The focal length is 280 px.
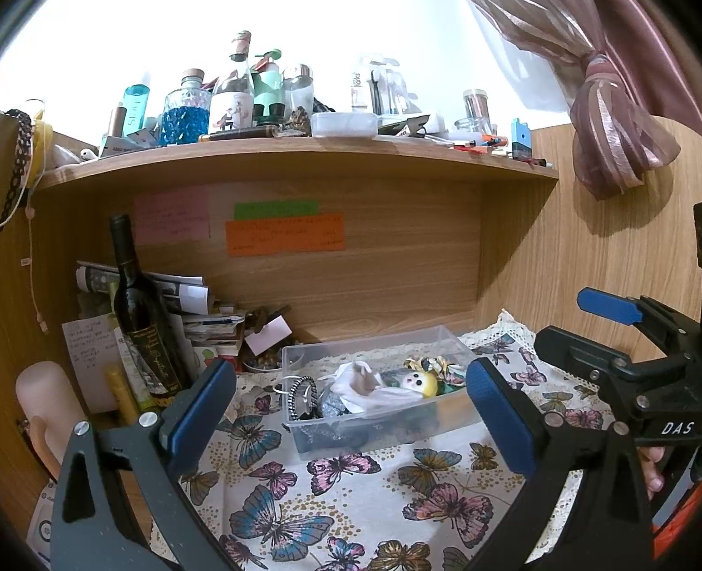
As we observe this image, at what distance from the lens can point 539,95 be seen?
1.180 ft

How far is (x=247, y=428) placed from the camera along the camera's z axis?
31.1 centimetres

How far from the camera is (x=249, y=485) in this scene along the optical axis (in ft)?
0.728

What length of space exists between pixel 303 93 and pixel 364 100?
13.2 cm

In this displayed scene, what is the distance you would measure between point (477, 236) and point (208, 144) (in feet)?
1.812

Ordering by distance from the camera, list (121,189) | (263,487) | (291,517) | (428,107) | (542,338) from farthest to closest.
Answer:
(428,107)
(121,189)
(263,487)
(291,517)
(542,338)

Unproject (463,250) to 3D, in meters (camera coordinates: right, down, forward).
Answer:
(0.245, -0.076, 0.571)

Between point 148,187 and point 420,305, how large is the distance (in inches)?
21.88

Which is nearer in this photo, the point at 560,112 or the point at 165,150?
the point at 165,150

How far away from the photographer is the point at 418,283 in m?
0.560

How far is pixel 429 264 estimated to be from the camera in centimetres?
55.6

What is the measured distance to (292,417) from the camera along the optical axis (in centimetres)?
26.0

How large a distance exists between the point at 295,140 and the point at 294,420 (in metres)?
0.274

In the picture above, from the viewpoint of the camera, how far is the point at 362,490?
22.8 cm

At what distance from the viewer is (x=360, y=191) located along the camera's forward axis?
18.79 inches

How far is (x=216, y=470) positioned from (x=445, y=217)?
1.883 ft

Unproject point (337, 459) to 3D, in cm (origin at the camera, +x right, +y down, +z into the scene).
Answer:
(-1.5, 19.6, 27.0)

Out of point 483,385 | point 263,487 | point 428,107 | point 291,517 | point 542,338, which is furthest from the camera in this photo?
point 428,107

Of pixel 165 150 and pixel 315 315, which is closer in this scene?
pixel 165 150

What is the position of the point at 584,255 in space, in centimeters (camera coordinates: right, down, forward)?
(36.7, -4.5, 32.4)

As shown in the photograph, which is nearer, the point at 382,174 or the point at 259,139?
the point at 259,139

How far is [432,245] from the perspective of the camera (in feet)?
1.795

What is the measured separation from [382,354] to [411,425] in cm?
21.0
